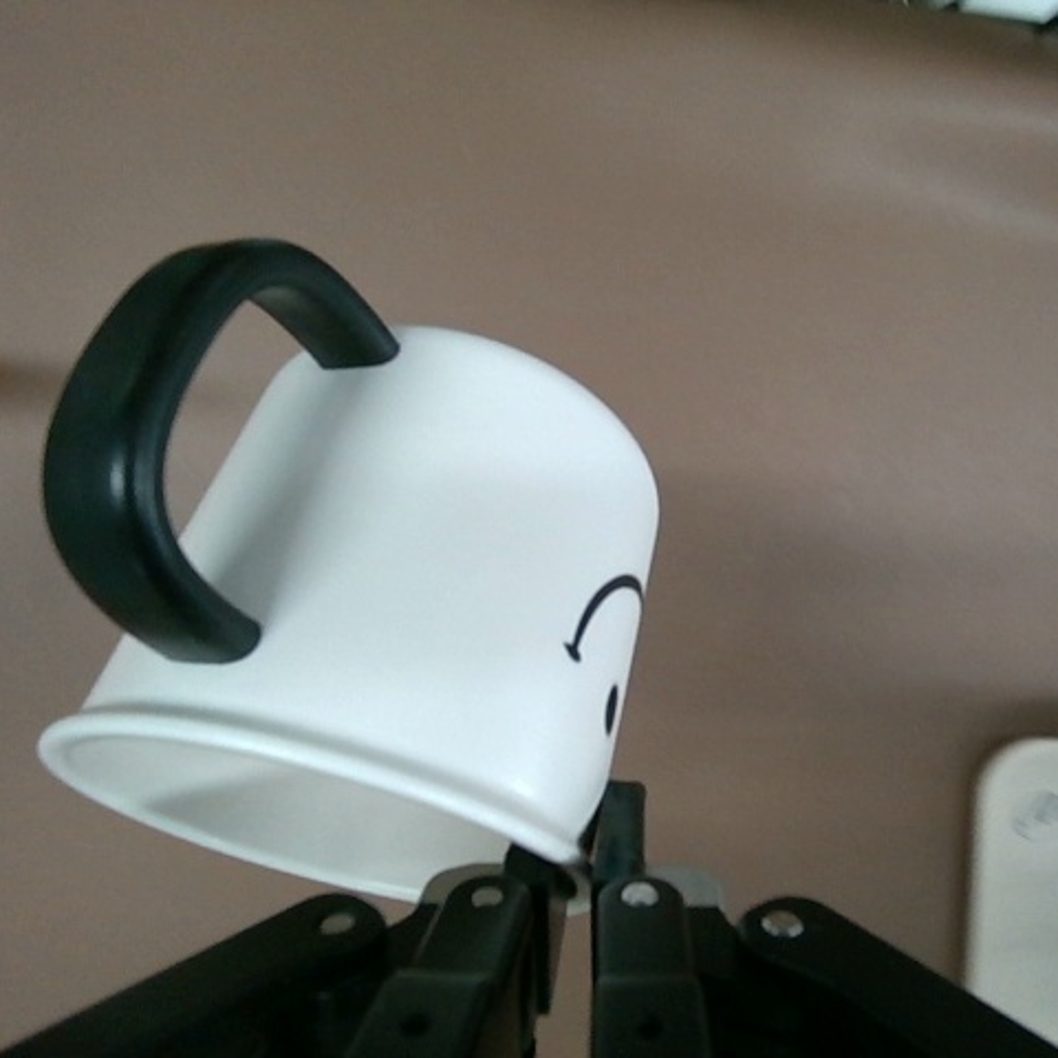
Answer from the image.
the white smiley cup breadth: 0.09m.
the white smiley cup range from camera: 0.12m.
